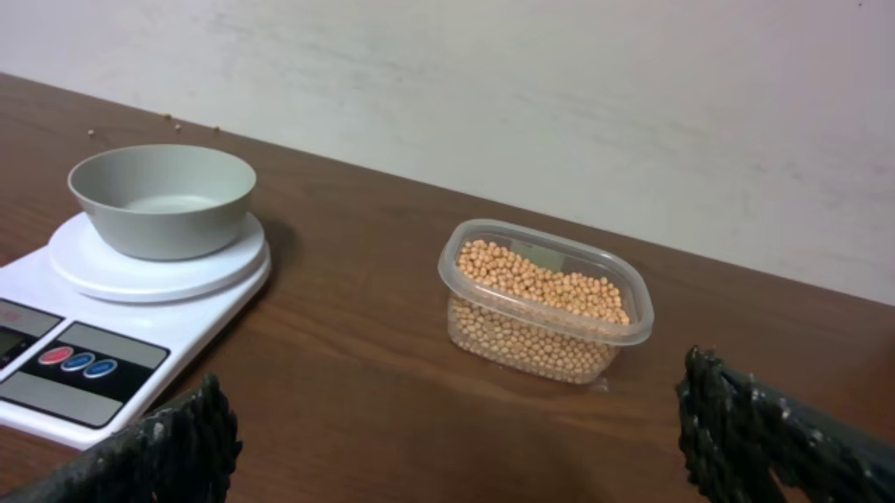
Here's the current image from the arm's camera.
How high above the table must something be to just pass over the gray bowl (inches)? 3.3 inches.
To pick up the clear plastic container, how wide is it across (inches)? 5.8 inches.
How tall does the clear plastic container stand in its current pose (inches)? 2.9 inches.
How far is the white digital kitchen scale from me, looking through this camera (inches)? 10.8 inches.
